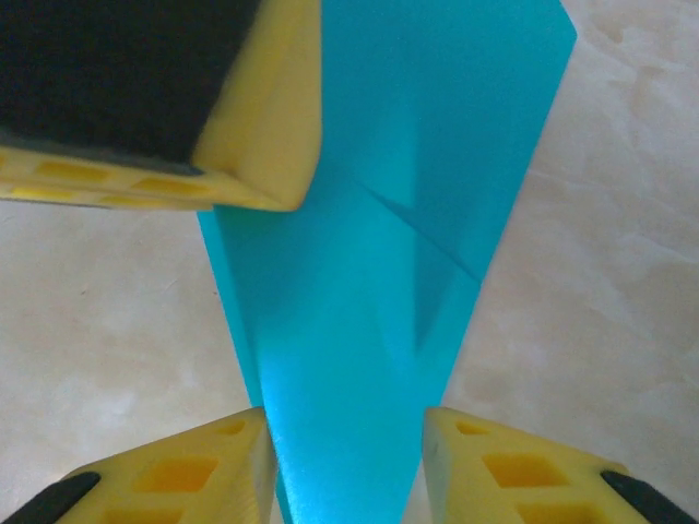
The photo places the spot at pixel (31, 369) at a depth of 12.1 centimetres.
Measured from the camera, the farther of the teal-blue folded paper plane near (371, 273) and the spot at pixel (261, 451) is the teal-blue folded paper plane near (371, 273).
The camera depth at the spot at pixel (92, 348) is 12.2 centimetres.
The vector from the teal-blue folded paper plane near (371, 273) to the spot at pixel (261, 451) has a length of 5.1 centimetres.
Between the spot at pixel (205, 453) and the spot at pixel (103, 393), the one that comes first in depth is the spot at pixel (205, 453).
